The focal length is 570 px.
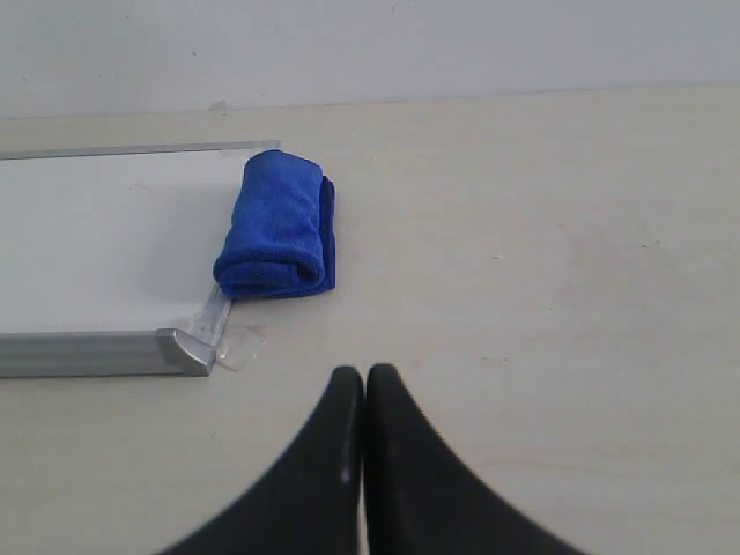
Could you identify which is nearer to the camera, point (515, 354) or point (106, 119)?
point (515, 354)

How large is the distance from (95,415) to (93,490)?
0.050 metres

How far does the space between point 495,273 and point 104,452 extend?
26.7 centimetres

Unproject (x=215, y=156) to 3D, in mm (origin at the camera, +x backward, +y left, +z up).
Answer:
(-572, 153, 96)

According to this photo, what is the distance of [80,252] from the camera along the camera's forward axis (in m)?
0.457

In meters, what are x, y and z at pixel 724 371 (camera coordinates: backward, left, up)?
(-0.322, -0.199, -0.067)

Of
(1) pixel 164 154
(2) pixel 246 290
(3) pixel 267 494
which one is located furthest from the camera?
(1) pixel 164 154

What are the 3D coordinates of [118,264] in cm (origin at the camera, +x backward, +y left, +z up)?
(-44.0, 19.2, -0.9)

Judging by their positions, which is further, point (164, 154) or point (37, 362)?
point (164, 154)

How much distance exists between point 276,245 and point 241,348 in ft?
0.235

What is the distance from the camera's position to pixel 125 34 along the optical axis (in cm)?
63.8

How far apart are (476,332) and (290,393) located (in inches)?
4.76

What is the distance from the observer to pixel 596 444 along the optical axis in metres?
0.292

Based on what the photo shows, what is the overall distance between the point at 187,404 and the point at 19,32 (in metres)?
0.535

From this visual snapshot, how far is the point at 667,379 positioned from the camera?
32.1 cm

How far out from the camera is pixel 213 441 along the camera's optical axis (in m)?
0.310

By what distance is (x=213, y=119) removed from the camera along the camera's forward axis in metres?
0.665

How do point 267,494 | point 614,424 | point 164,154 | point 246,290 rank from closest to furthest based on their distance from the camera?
1. point 267,494
2. point 614,424
3. point 246,290
4. point 164,154

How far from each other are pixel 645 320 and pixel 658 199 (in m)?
0.148

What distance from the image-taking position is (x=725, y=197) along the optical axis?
1.503 feet

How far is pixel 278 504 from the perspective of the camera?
68 millimetres

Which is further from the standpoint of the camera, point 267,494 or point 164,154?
point 164,154

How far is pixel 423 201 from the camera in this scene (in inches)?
19.07
